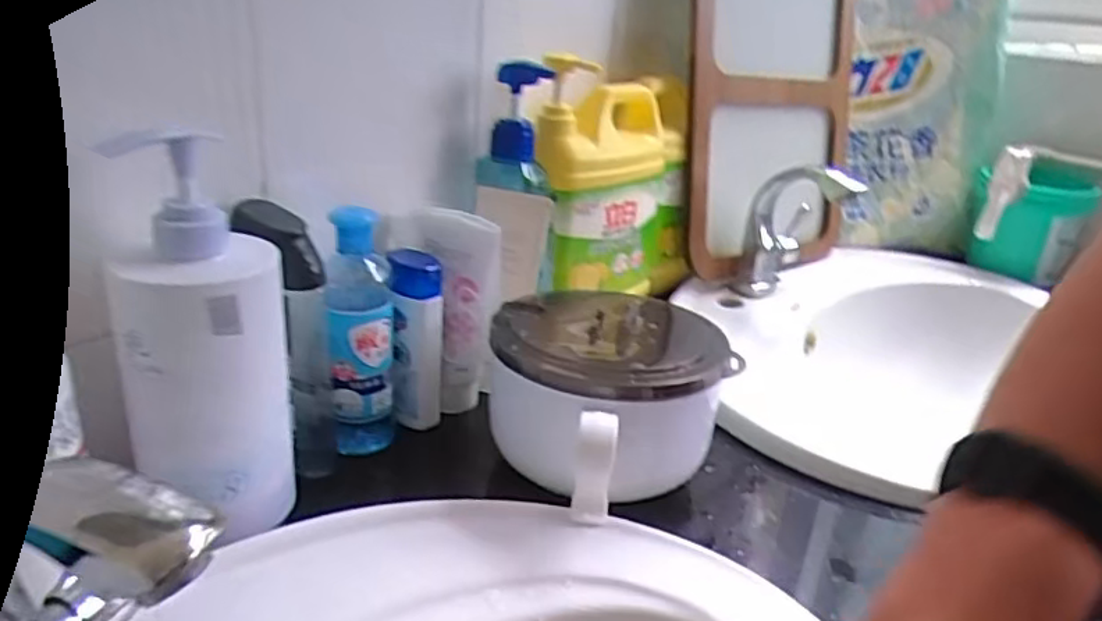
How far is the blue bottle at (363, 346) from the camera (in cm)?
51.6
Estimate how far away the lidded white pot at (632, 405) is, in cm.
51.3
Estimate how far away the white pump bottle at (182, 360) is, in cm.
40.6
